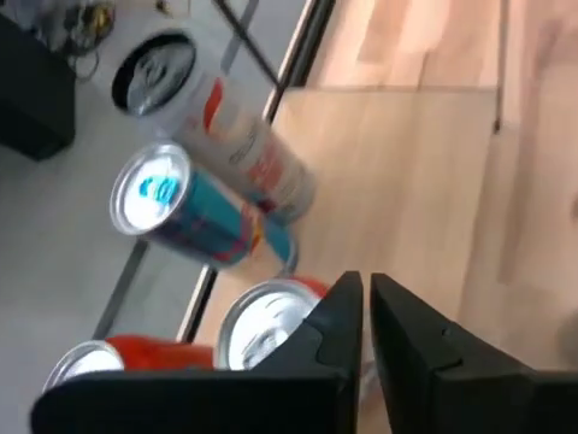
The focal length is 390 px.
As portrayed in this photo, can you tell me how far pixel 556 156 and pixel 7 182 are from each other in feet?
8.582

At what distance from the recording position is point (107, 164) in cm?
194.7

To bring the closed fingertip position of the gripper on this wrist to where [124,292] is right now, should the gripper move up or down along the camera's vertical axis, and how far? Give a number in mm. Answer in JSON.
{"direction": "down", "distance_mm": 274}

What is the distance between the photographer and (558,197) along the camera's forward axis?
0.280 meters

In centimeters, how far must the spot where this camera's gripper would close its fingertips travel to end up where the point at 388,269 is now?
17.6

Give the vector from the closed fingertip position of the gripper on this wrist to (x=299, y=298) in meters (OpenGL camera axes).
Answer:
(-0.017, -0.014, -0.056)

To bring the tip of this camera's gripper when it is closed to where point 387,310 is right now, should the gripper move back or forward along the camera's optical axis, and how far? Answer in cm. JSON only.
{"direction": "back", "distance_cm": 2.7}

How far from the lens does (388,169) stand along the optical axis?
30.5cm

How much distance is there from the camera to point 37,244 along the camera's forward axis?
1.940 metres

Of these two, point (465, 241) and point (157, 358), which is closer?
point (157, 358)

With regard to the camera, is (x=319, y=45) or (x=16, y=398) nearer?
(x=319, y=45)

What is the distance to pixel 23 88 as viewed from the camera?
2.023 meters

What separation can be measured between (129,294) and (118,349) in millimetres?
1489

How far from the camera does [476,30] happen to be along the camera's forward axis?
368mm

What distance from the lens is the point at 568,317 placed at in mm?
249

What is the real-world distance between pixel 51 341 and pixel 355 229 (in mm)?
1761

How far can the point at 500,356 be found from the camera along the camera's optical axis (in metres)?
0.058

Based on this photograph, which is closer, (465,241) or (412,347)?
(412,347)

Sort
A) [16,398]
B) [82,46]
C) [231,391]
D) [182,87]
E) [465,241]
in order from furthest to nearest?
[82,46], [16,398], [465,241], [182,87], [231,391]

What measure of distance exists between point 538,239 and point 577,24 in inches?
8.20

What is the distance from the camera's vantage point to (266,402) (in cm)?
3.5

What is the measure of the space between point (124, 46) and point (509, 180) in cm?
249.2

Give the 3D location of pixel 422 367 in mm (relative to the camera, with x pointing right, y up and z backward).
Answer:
(21, -24, -60)

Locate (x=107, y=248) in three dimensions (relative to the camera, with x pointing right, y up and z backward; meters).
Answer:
(-0.757, -0.135, -1.723)

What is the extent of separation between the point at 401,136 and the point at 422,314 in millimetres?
258

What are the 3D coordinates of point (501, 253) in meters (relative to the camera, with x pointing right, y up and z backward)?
(0.164, -0.028, -0.284)

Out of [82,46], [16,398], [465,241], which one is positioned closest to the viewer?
[465,241]
